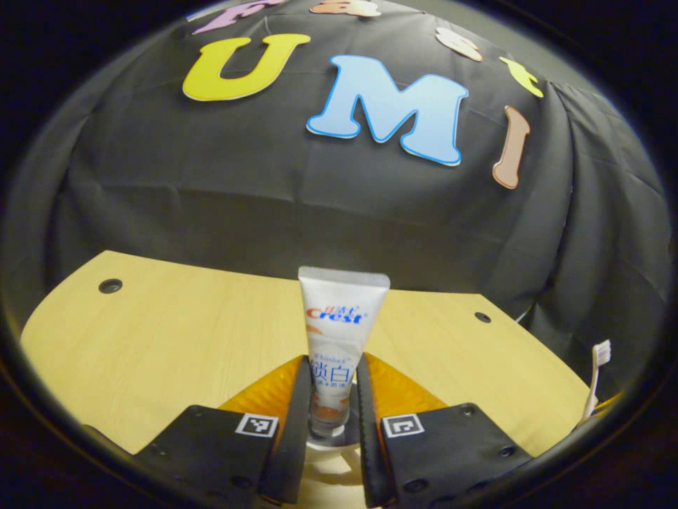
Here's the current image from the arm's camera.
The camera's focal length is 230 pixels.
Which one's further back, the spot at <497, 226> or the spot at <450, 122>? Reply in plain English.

It would be the spot at <497, 226>.

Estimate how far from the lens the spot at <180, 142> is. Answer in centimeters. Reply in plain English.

That's 32.4 centimeters.

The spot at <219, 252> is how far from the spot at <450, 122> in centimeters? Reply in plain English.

About 60.0 centimeters, straight-line.

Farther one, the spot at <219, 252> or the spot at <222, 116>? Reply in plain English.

The spot at <219, 252> is the more distant one.

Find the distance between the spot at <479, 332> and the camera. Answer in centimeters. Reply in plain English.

I'd say 39.6 centimeters.

